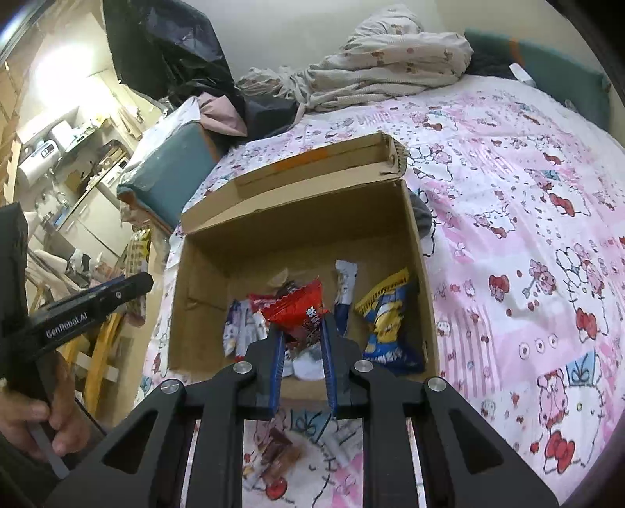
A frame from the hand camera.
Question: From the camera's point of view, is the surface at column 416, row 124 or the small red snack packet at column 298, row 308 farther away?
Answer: The surface at column 416, row 124

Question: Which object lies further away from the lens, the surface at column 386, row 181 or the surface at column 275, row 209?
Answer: The surface at column 275, row 209

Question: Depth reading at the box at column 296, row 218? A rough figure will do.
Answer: 0.27 m

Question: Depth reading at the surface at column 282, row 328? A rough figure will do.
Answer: 0.11 m

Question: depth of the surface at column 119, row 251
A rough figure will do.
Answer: 2.11 m

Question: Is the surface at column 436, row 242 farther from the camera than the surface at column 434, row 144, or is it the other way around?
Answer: The surface at column 434, row 144

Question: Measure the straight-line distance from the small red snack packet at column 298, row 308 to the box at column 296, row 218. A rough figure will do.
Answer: 0.18 m

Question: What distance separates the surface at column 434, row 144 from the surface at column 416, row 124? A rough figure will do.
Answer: 0.12 m

